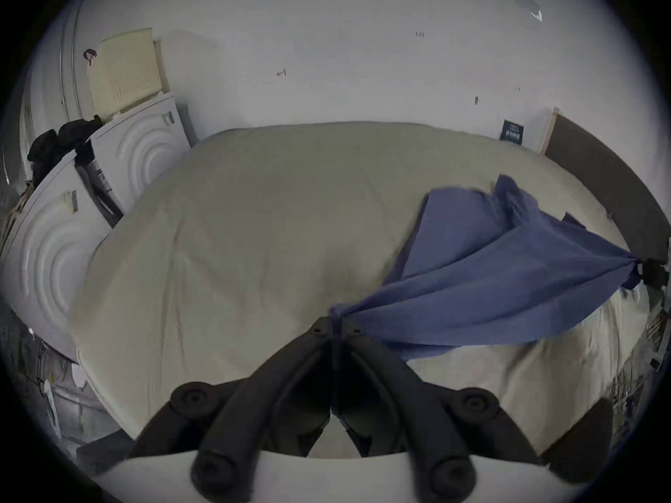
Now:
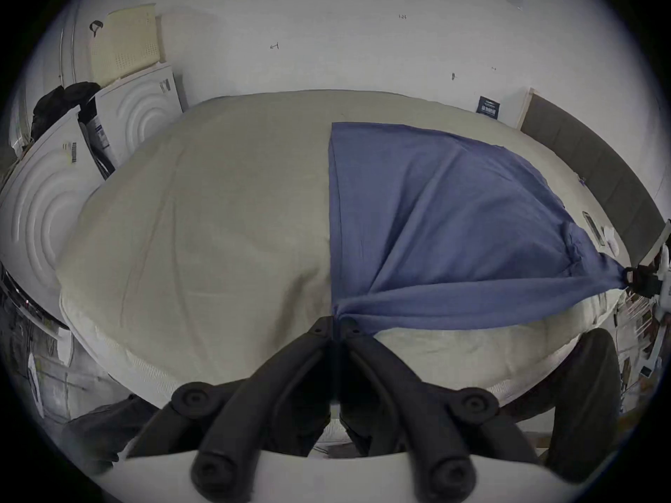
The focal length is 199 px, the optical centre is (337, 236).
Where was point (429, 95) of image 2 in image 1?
[451, 122]
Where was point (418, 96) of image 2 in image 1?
[439, 125]
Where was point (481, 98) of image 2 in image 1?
[505, 123]
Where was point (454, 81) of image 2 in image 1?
[477, 106]
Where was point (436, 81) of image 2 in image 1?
[459, 106]
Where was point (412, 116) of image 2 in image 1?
[439, 164]
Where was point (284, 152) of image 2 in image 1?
[292, 248]
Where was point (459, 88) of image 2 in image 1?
[482, 113]
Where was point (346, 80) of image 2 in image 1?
[362, 110]
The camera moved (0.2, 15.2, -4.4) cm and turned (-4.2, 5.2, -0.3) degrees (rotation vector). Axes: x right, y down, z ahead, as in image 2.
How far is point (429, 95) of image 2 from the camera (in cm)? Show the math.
In image 1: (451, 122)
Lens distortion: too large to triangulate
Depth ≈ 86.7 cm
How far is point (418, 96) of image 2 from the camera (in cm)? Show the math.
In image 1: (439, 125)
Lens distortion: too large to triangulate
Depth ≈ 88.3 cm
